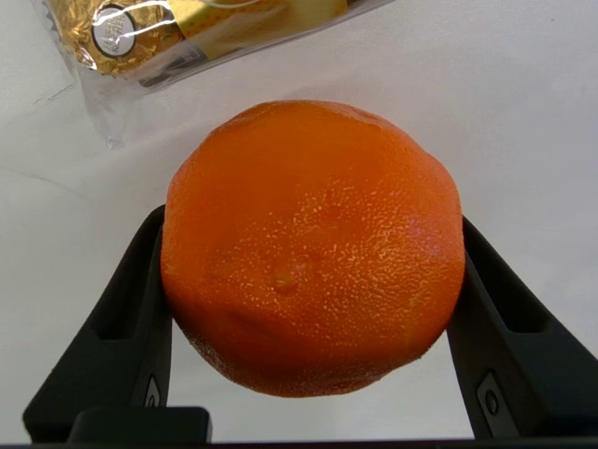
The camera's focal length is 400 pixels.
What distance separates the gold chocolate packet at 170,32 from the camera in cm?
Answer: 10 centimetres.
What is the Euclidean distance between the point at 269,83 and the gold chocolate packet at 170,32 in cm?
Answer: 4 centimetres.
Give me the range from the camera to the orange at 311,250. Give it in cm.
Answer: 7 centimetres.
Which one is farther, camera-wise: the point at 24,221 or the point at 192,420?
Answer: The point at 24,221.
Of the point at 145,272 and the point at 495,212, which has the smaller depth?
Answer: The point at 145,272.
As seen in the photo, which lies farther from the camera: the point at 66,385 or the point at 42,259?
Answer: The point at 42,259.
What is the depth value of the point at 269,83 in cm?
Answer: 13 centimetres.
